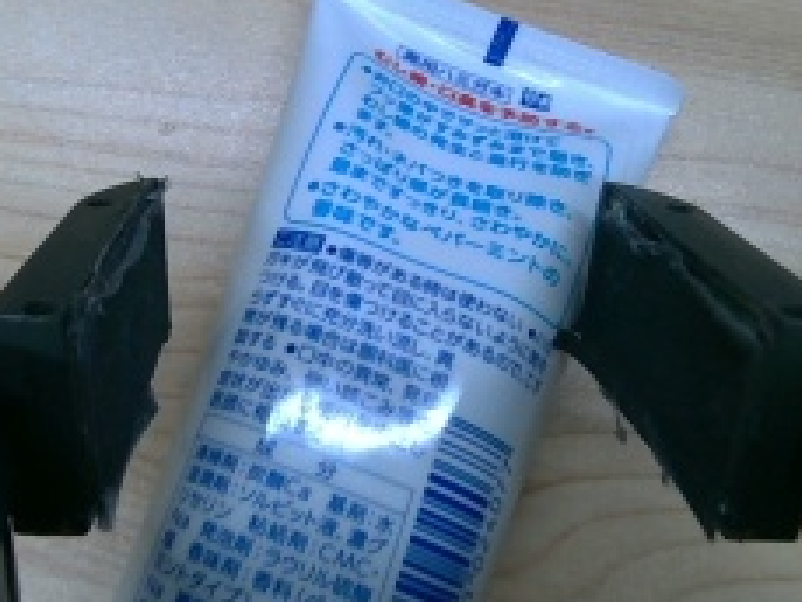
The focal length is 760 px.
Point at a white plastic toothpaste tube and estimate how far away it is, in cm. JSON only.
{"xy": [467, 124], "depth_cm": 11.5}
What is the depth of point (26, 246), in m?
0.123
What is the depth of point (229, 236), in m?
0.124
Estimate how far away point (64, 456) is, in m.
0.070
